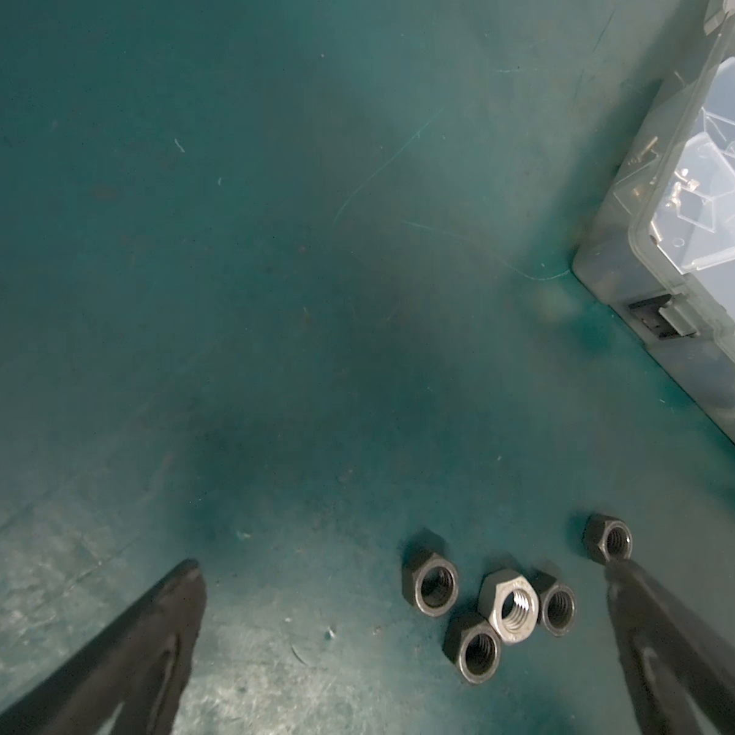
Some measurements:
Prompt: In a top-bottom mirrored copy of this photo, which side shows the large silver nut at (506, 603), left or right?
A: left
B: right
Response: B

Prompt: Which way does the black nut at (555, 595) travel if it's shoved outward, away from the photo's middle, right or left?
A: left
B: right
Response: B

